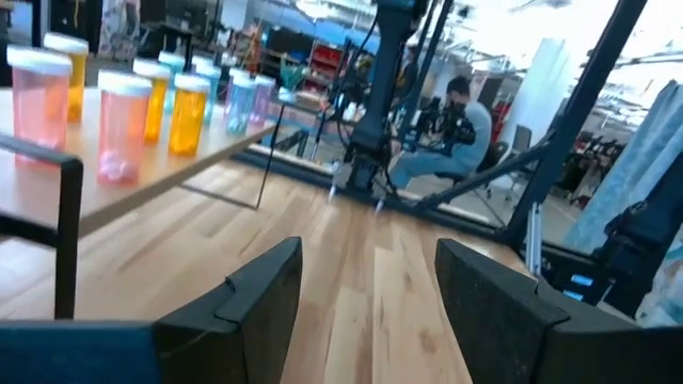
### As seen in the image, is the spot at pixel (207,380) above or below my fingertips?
Below

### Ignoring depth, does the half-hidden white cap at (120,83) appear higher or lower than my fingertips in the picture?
Higher

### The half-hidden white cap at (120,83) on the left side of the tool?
Yes

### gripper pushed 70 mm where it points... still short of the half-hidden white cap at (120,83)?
Yes

